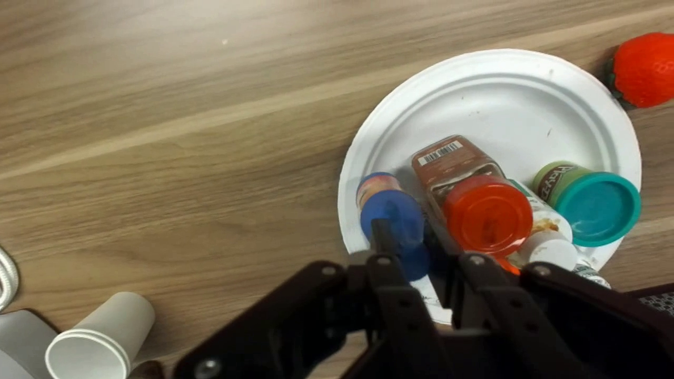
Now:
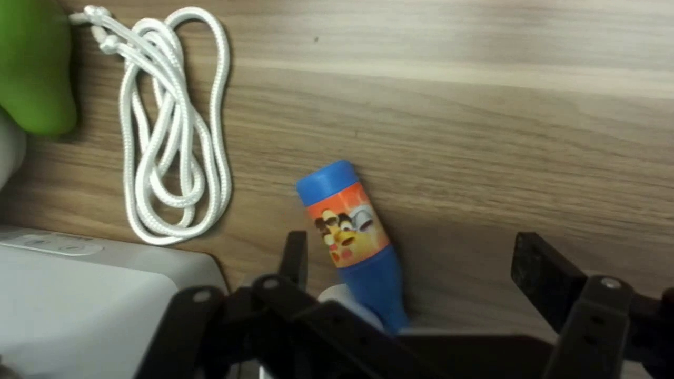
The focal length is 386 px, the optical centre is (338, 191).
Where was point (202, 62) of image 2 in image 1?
out of view
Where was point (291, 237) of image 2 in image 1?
on the gripper
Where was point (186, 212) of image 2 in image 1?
out of view
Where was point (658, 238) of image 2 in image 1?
[261, 202]
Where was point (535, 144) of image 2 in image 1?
[169, 174]
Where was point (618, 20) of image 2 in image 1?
[169, 90]
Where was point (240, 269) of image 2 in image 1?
[52, 309]
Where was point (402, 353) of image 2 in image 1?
on the gripper
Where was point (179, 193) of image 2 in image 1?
out of view
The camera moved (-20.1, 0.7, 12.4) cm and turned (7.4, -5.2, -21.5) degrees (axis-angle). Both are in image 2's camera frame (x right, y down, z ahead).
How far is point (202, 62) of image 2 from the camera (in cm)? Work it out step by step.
Match in image 1: out of view, so can't triangulate
Estimated depth: about 23.0 cm
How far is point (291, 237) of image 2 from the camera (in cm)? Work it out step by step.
Match in image 1: it moves with the camera, so can't triangulate
Estimated depth: about 14.7 cm
